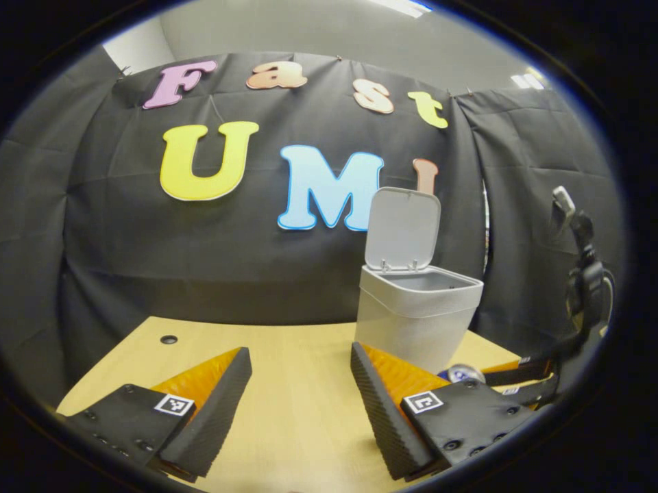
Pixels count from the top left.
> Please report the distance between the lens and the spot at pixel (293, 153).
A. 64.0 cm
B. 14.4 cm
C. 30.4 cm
A.
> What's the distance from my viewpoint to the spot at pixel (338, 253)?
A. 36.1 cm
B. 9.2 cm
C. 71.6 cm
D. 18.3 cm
C.
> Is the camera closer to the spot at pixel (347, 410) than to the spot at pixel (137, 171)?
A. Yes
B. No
A.
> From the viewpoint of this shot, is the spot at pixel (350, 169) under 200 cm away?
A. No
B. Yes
B.
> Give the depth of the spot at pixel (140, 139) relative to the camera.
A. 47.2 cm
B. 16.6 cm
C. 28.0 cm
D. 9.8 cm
A.
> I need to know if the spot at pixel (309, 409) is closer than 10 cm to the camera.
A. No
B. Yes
A.
